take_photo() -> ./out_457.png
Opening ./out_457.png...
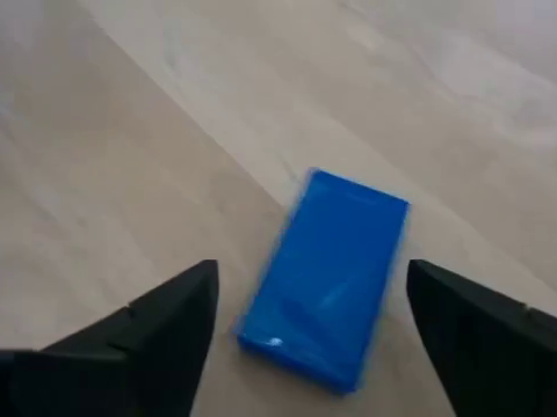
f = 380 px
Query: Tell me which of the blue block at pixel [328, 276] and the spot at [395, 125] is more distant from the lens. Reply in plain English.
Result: The spot at [395, 125] is further away.
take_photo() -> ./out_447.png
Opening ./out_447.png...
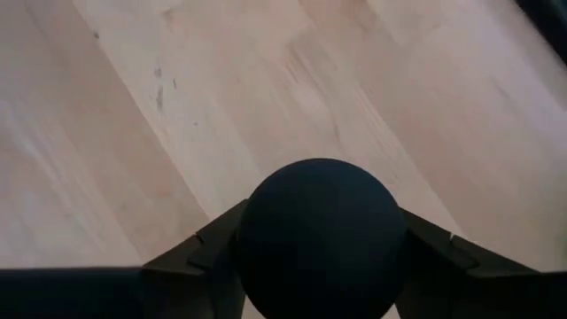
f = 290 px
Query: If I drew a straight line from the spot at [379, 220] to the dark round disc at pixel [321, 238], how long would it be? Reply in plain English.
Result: That's roughly 0.016 m.
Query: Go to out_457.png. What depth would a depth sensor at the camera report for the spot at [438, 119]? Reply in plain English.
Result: I'd say 0.166 m.
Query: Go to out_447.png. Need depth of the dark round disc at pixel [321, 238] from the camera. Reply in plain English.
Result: Roughly 0.072 m from the viewpoint.
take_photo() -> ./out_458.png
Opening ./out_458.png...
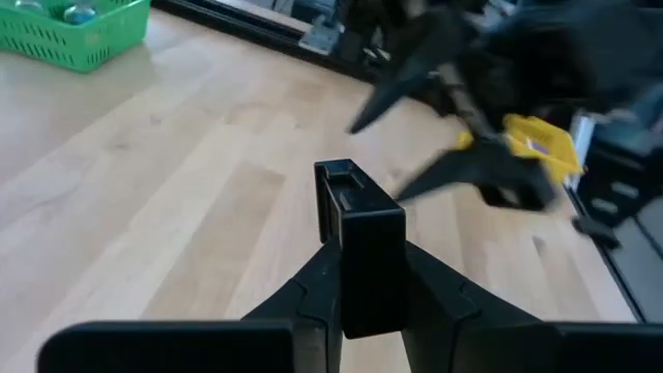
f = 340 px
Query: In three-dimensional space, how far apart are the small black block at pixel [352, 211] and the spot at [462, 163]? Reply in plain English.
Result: Somewhere around 0.145 m.
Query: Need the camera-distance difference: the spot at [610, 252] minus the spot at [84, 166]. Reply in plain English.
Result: Something like 0.124 m.
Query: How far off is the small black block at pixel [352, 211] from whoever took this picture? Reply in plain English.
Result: Looks like 0.086 m.
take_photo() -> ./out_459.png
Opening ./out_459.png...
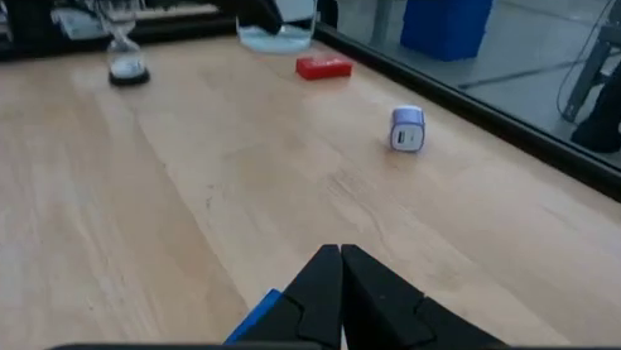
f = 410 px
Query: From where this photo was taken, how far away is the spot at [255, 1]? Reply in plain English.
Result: Looks like 0.360 m.
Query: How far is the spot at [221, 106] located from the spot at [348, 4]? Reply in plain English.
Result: ~3.804 m
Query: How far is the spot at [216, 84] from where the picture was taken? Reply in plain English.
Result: I'd say 0.479 m.
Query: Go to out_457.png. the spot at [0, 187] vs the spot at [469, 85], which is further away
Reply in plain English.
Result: The spot at [469, 85] is further away.
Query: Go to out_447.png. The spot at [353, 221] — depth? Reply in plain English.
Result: Estimated at 0.074 m.
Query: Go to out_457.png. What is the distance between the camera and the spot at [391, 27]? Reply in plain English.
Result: That's 0.201 m.
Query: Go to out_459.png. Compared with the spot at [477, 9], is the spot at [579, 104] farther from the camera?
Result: No.
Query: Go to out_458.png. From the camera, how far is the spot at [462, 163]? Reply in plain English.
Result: I'd say 0.208 m.
